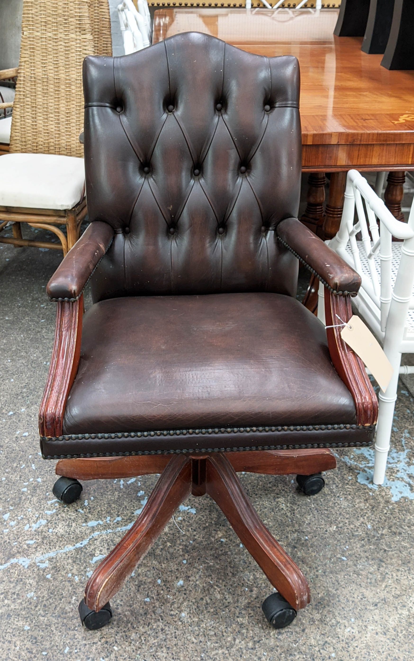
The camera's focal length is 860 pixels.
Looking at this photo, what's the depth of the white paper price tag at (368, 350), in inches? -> Roughly 57.6 inches from the viewpoint.
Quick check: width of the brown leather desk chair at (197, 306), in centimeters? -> That'd be about 56.4 centimeters.
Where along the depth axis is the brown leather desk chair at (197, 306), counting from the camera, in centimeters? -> It's 168.1 centimeters away.
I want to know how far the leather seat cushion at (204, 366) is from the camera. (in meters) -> Looks like 1.461 meters.
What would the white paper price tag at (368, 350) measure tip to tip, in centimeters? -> around 13.1 centimeters
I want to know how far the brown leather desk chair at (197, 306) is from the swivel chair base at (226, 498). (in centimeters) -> They're about 37.3 centimeters apart.
